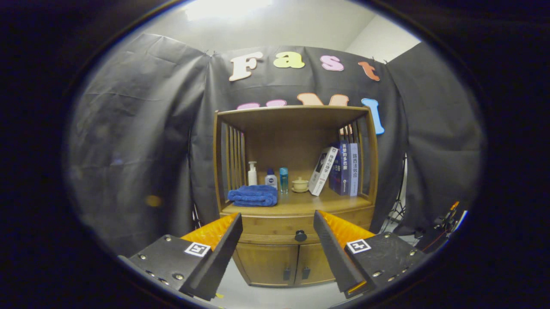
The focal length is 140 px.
Comparing the countertop @ column 301, row 205 and the small white bottle @ column 271, row 177, the more distant object is the small white bottle.
As the crow flies, the white pump bottle @ column 252, row 174 to the small lidded cup @ column 300, row 185 is 242 mm.
The distance of the point at column 173, row 162 from the drawer @ column 275, row 226 is about 673 mm.
As the crow flies, the countertop @ column 301, row 205 to the small white bottle @ column 271, row 177 is 251 mm.
